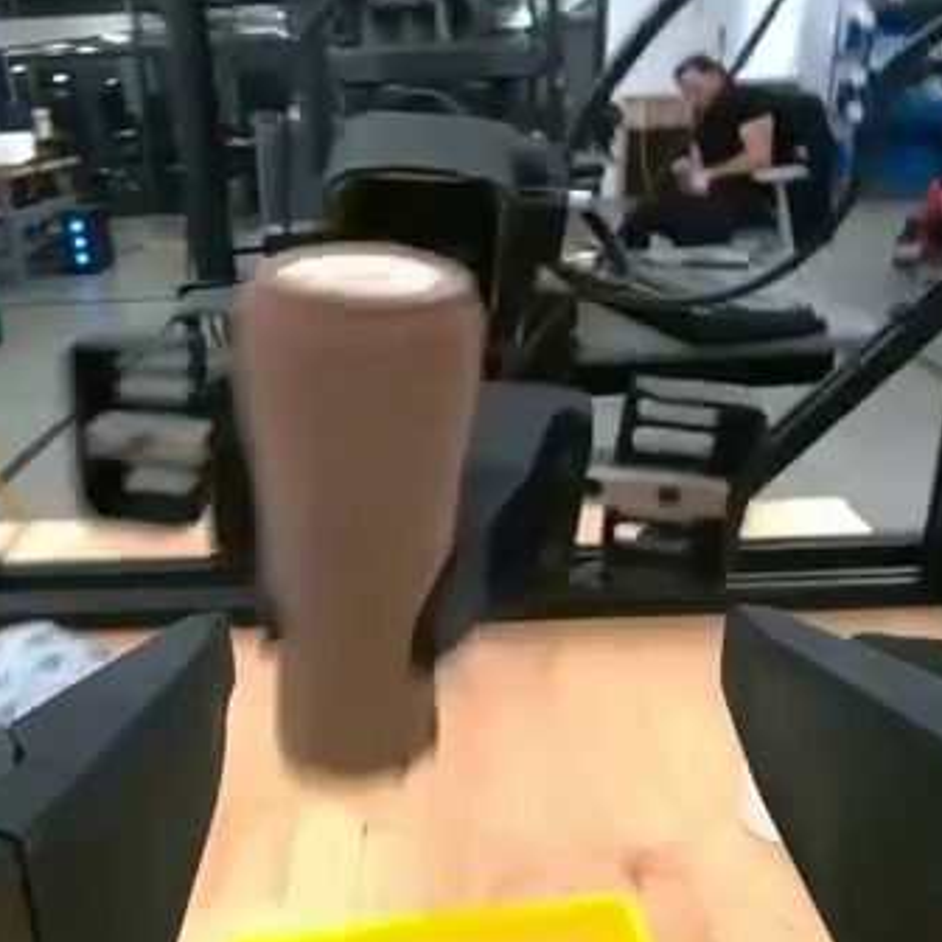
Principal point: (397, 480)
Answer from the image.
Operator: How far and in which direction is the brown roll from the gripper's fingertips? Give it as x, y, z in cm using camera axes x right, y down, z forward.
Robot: (-1.5, -4.5, 3.2)
